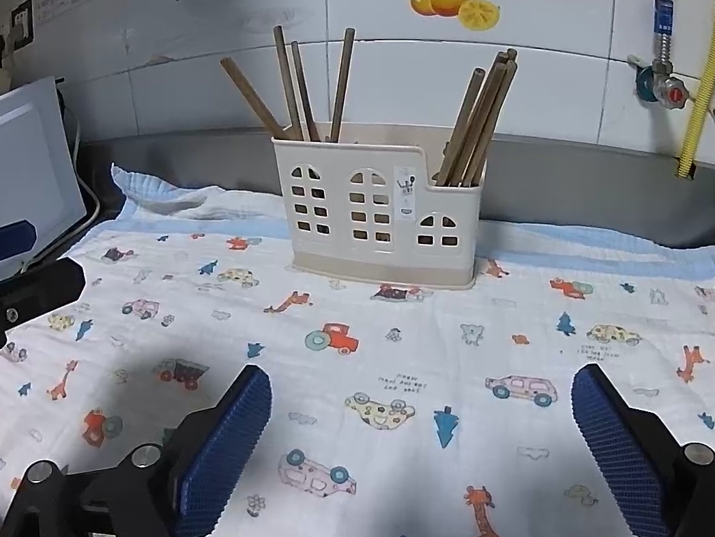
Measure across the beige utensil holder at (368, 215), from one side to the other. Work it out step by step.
Physical size ~ 15.5 cm
Opposite edges: (369, 281), (380, 124)
Apparent size = sqrt((380 - 369)**2 + (281 - 124)**2) = 157 px
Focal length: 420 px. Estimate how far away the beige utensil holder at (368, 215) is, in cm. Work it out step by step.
Distance from the camera = focal length * physical size / apparent size = 420 * 15.5 / 157 = 41.5 cm
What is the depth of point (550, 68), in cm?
42.9
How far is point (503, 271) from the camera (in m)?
0.43
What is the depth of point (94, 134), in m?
0.54
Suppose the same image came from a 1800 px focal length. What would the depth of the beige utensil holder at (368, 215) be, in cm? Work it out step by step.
Distance from the camera = focal length * physical size / apparent size = 1800 * 15.5 / 157 = 177.7 cm
